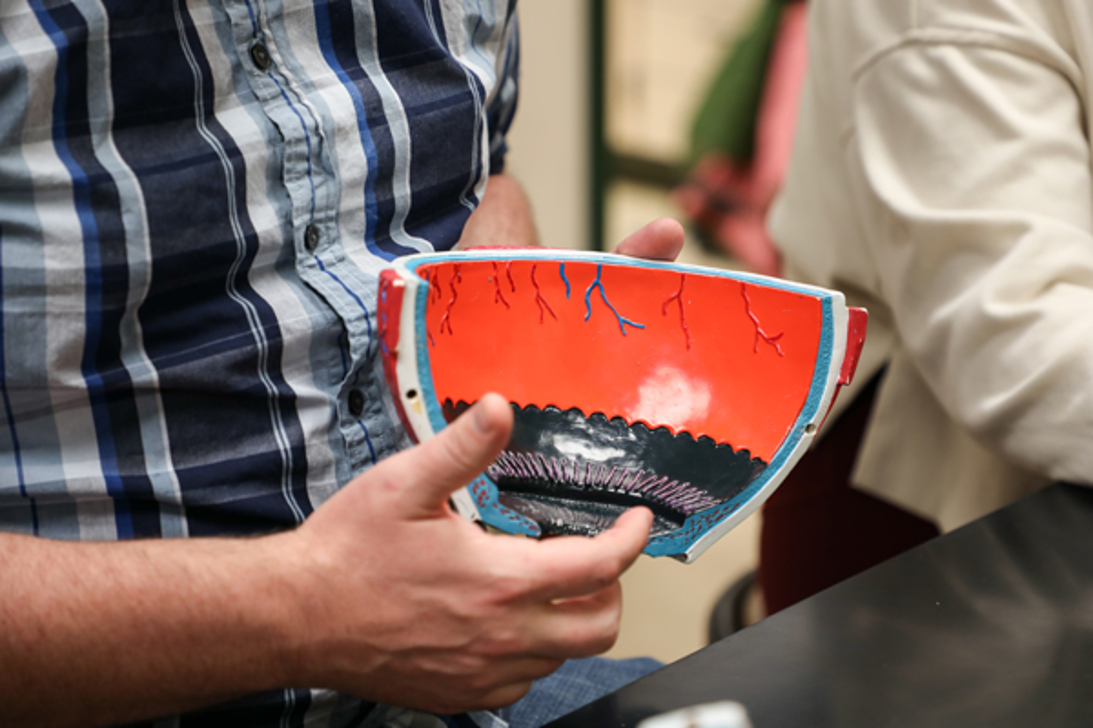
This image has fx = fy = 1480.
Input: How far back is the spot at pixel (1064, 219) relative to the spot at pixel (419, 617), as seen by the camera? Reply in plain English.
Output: About 18.7cm further away.
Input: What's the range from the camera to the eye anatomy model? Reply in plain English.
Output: I'd estimate 63.2cm.
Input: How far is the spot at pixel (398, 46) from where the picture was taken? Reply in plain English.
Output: Depth: 64.7cm.
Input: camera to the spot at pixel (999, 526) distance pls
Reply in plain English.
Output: The camera is 59.7cm from the spot at pixel (999, 526).
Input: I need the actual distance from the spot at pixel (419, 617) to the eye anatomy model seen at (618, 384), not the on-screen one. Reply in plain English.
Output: Estimated: 15.7cm.
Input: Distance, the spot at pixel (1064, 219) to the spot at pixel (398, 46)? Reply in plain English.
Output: Around 32.7cm.
